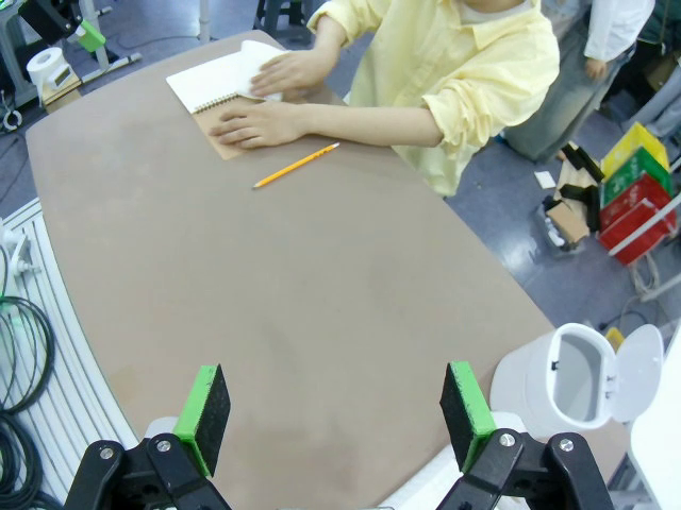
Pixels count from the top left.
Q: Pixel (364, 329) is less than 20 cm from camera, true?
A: no
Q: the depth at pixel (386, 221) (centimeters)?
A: Roughly 60.9 cm.
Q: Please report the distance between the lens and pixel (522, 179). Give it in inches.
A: Roughly 81.0 in from the viewpoint.
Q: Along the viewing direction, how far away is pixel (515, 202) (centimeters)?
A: I'd say 195.8 cm.
